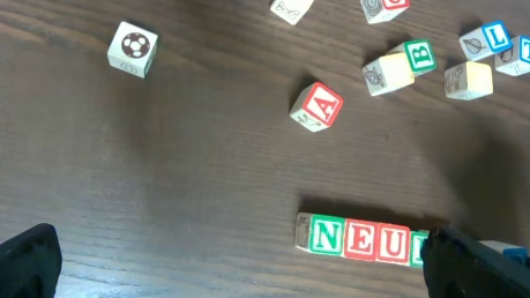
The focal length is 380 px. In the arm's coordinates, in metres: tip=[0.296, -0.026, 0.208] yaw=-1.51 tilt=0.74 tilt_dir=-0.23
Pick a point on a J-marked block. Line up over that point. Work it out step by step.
J-marked block: at (319, 103)
Going straight down, the gripper lands at: (167, 218)
Gap right in the picture ≈ 0.119 m
Gap up in the picture ≈ 0.095 m
Picture right, in the arm's axes = (cos(yaw), sin(yaw)) = (cos(-1.51), sin(-1.51)) = (0.061, -0.998)
Picture up, in the arm's axes = (-sin(yaw), cos(yaw)) = (0.998, 0.061)
Move = gap right · picture right + gap up · picture up = 0.119 · (0.061, -0.998) + 0.095 · (0.998, 0.061) = (0.102, -0.113) m
Goal = tip + move = (0.296, -0.026) + (0.102, -0.113) = (0.398, -0.139) m
Length of the move = √(0.102² + (-0.113)²) = 0.152 m
Lined up to begin with (within 0.02 m)? 0.152 ≥ 0.02, so no
